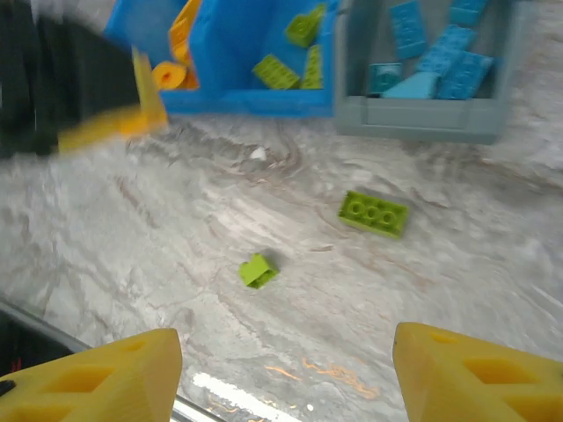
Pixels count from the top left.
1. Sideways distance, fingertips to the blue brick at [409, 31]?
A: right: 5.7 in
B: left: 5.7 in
A: right: 5.7 in
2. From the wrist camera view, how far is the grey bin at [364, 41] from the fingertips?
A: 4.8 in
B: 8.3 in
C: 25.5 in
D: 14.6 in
D: 14.6 in
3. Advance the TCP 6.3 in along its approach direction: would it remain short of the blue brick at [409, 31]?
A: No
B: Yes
B: Yes
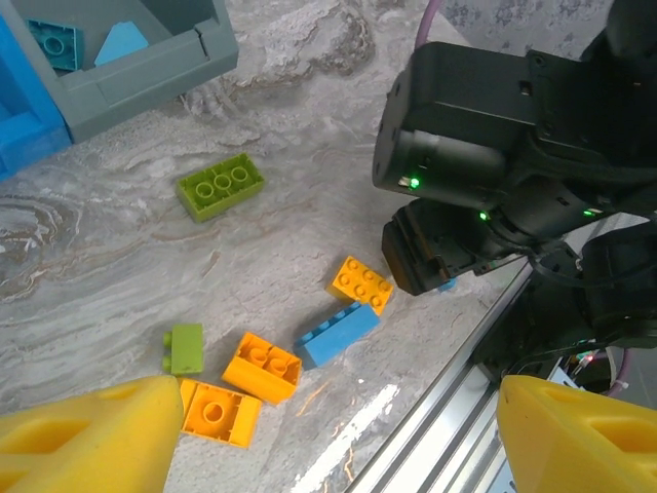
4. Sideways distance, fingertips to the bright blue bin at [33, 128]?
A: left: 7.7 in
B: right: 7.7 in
A: left: 7.7 in
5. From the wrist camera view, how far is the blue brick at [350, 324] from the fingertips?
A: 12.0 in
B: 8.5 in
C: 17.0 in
B: 8.5 in
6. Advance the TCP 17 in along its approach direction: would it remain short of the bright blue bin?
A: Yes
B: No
B: No
